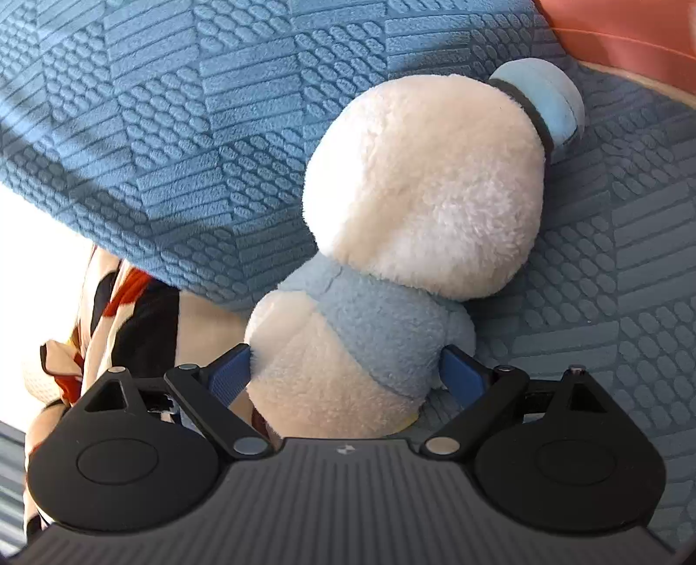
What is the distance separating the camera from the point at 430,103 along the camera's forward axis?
0.10 m

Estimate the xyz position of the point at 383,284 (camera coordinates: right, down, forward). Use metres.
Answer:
(0.013, 0.003, 0.124)

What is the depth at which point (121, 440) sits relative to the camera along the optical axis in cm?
4.9

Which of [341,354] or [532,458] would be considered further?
[341,354]

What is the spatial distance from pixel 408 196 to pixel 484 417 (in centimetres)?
7.8

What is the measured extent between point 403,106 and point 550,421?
4.24 inches

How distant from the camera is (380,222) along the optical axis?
0.12 meters

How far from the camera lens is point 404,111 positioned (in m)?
0.10

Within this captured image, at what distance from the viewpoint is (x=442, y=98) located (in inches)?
3.91

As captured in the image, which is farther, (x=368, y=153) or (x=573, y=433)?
(x=368, y=153)

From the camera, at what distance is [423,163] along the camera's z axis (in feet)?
0.35

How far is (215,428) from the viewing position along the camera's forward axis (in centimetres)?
6.3

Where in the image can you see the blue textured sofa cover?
(174, 109)

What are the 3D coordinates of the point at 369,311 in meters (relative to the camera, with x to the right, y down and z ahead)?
(0.008, 0.014, 0.122)

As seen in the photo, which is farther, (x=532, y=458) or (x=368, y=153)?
(x=368, y=153)

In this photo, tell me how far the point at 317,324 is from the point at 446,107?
94 mm

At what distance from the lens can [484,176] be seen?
105mm
